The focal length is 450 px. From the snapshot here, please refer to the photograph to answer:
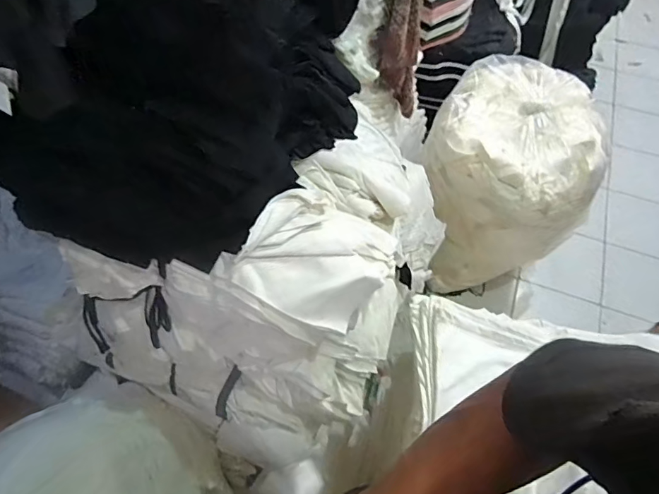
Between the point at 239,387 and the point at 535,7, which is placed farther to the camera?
the point at 535,7

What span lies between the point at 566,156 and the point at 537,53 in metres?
0.999

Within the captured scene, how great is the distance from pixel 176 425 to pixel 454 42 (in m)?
1.587

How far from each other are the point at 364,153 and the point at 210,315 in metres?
0.407

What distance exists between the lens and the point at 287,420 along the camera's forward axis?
2.896 feet

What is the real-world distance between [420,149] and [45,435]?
1.479 meters

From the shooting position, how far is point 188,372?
878 millimetres

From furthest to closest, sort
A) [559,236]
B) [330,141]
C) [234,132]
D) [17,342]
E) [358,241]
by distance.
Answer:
[559,236], [17,342], [330,141], [358,241], [234,132]

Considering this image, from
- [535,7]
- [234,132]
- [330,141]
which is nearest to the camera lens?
[234,132]

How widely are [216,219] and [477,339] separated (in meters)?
0.581

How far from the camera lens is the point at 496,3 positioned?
1.831 m

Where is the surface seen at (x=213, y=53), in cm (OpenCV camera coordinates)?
(-15.5, -25.9, 59.0)

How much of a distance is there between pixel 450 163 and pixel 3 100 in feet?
3.402

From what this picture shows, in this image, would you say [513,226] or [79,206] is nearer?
[79,206]

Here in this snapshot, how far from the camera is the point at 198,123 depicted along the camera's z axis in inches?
24.36

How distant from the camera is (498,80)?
132.5cm

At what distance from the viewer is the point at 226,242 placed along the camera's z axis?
2.172ft

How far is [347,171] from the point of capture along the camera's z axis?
0.797 m

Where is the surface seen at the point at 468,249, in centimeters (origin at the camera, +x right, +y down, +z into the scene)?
(45.1, 0.8, 144.3)

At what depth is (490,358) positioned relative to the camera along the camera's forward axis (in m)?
0.890

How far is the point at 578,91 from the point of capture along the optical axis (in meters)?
1.309

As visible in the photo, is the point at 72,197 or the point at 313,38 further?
the point at 313,38

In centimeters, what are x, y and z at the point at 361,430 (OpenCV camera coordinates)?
(10.0, 56.6, 138.9)
